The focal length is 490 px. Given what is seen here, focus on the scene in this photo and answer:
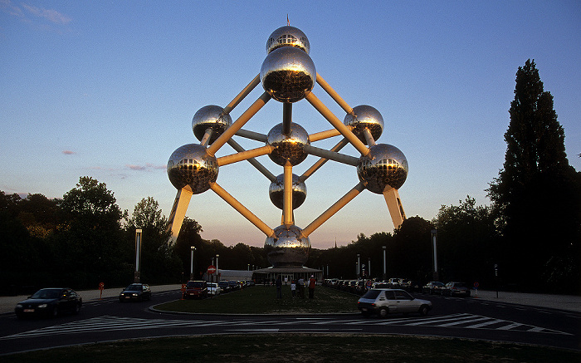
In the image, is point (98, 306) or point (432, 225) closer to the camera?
point (98, 306)

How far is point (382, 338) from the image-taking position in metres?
12.4

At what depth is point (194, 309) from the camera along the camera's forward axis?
22703mm

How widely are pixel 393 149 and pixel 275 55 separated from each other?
42.6 feet

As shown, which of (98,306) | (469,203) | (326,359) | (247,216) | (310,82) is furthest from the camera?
(469,203)

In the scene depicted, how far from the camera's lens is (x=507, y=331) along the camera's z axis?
14414mm

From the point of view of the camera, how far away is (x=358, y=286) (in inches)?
1508

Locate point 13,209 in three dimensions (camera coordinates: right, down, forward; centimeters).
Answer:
(-3923, 400, 6944)

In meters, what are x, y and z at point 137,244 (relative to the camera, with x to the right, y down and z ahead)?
(-12.21, 5.03, 39.06)

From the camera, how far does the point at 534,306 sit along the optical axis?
26219 mm

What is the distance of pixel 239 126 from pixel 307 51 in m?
9.12

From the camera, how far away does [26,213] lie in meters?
66.8

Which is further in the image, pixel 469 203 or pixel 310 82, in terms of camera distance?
pixel 469 203

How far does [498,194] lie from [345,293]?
2879 centimetres

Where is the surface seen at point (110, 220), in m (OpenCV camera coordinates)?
(-18.26, 3.96, 49.78)

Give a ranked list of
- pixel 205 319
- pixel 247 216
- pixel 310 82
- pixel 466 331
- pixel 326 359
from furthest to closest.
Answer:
pixel 247 216 > pixel 310 82 > pixel 205 319 > pixel 466 331 > pixel 326 359

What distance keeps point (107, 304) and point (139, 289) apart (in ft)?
9.13

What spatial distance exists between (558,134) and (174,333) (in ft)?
129

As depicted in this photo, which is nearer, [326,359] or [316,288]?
[326,359]

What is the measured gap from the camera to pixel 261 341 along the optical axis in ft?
38.4

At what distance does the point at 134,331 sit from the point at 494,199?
57877 millimetres

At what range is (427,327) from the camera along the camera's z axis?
50.9ft

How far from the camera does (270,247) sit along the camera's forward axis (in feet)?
151
